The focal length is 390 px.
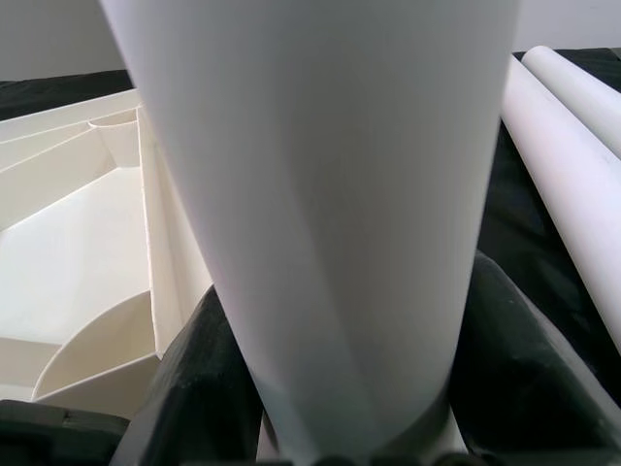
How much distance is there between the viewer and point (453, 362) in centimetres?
6.3

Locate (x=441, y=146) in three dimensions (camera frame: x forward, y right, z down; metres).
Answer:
(0.050, 0.017, -0.010)

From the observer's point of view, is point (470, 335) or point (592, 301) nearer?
point (470, 335)

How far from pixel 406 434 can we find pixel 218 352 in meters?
0.033

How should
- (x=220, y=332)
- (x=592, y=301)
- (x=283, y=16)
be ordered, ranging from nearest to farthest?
1. (x=283, y=16)
2. (x=220, y=332)
3. (x=592, y=301)

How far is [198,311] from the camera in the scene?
7.5 cm

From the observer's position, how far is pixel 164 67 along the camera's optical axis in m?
0.049

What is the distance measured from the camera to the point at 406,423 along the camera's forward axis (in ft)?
0.200

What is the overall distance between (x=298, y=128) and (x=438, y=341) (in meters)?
0.036

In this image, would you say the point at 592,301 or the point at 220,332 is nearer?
the point at 220,332

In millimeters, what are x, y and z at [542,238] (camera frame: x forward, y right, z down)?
(264, 156, 7)

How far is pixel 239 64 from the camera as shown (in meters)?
0.046

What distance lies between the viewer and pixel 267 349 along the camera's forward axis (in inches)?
2.28

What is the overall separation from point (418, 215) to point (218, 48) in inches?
1.30

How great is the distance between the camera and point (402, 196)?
0.052m

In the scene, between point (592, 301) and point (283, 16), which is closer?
point (283, 16)

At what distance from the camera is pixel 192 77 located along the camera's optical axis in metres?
0.049

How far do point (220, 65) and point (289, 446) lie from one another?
2.41 inches

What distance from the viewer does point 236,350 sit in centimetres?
6.3

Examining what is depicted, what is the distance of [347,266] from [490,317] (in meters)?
0.024

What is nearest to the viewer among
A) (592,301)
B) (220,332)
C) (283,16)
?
(283,16)

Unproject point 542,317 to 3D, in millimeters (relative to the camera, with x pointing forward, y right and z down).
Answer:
(63, 37, 15)
